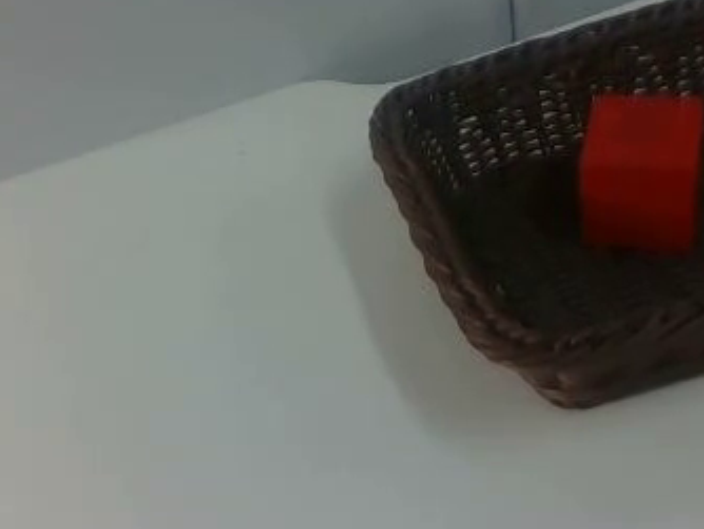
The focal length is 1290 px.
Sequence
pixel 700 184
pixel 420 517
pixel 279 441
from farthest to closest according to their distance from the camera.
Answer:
pixel 700 184 > pixel 279 441 > pixel 420 517

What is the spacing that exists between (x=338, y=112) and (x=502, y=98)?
0.13 meters

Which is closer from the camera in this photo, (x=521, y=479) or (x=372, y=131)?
(x=521, y=479)

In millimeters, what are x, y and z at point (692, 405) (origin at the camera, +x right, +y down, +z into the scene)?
(144, 60, 552)

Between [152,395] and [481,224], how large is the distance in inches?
6.92

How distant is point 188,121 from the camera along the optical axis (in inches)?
29.03

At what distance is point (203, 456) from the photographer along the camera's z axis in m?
0.57

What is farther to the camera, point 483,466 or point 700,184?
point 700,184

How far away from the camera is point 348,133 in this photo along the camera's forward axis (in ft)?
2.33

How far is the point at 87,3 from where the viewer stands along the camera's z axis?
0.67 metres

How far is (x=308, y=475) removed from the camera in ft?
1.82

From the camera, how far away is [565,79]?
2.052ft

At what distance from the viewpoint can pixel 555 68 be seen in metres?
0.62

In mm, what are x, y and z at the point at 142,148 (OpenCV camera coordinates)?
(-118, -65, 725)

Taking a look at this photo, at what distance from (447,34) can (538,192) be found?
166 mm

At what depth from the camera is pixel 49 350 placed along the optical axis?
62.5 centimetres

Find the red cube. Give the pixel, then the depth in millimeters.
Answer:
(639, 169), 557 millimeters

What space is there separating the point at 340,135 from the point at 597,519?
0.28m
